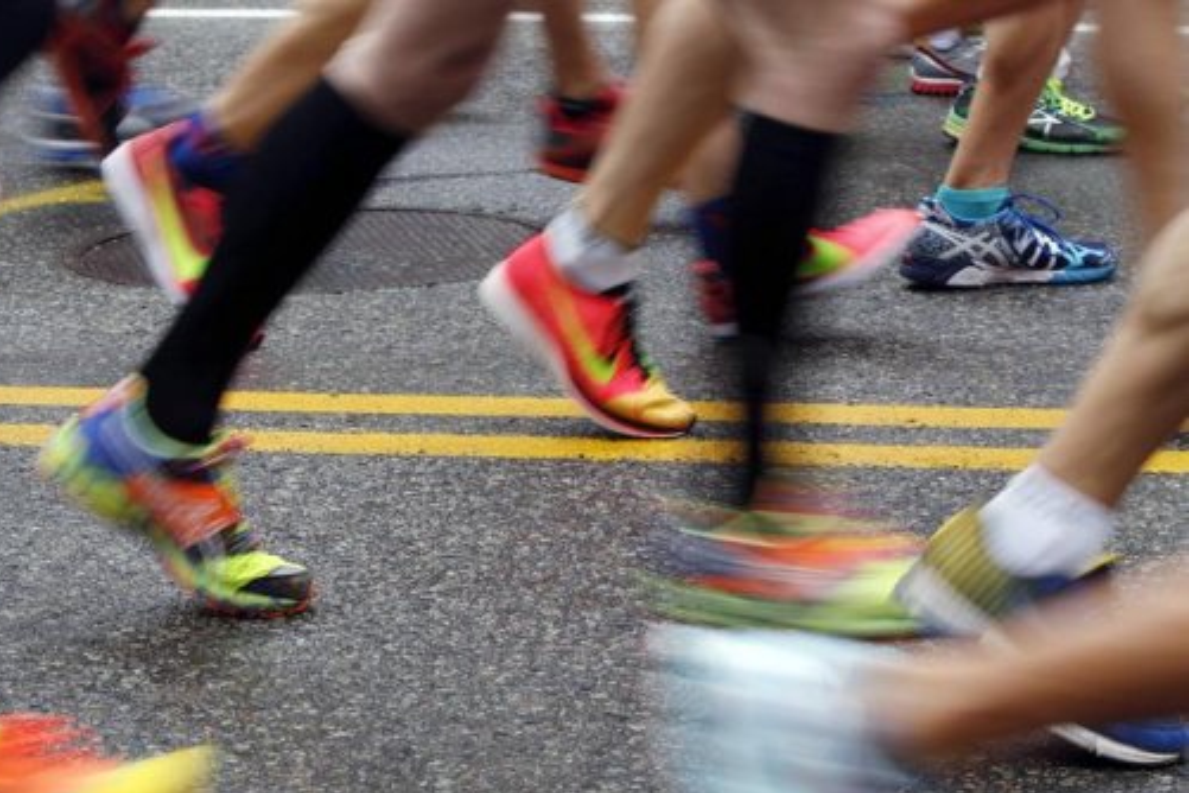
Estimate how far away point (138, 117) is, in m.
6.145
